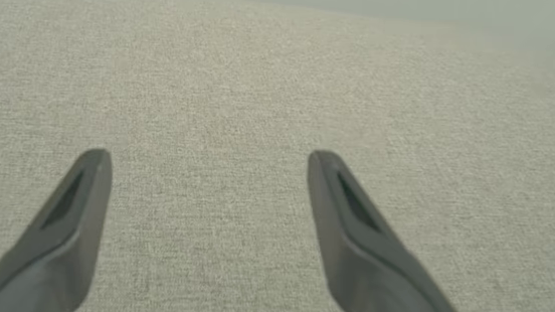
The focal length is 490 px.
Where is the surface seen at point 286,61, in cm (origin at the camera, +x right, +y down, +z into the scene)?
(0.6, -6.9, 36.1)

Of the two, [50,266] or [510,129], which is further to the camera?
[510,129]

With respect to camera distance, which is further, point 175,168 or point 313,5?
point 313,5

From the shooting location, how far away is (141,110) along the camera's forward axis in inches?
10.87

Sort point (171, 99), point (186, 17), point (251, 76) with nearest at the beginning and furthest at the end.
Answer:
point (171, 99), point (251, 76), point (186, 17)

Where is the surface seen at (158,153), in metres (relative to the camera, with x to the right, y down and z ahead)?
(-0.062, -0.002, 0.254)

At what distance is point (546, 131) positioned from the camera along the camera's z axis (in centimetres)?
37.3

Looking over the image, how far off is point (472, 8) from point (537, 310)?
725 mm

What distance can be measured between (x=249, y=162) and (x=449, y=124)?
152 millimetres

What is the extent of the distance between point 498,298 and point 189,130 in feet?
0.568

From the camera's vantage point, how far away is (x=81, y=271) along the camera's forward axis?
0.080 metres

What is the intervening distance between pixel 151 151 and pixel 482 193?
0.187 m

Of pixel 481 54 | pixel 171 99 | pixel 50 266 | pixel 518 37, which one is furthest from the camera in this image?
pixel 518 37

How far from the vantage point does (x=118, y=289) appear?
0.197 m

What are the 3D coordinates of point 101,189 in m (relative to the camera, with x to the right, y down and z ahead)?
(-0.033, 0.006, 0.089)

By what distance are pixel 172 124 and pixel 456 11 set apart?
2.401ft

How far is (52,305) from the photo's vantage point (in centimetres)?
7.1

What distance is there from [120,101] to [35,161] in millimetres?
66

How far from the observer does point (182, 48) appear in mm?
342

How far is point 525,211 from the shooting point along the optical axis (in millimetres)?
298

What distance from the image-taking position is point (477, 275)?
0.841 feet

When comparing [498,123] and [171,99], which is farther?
[498,123]

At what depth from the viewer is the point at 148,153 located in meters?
0.252
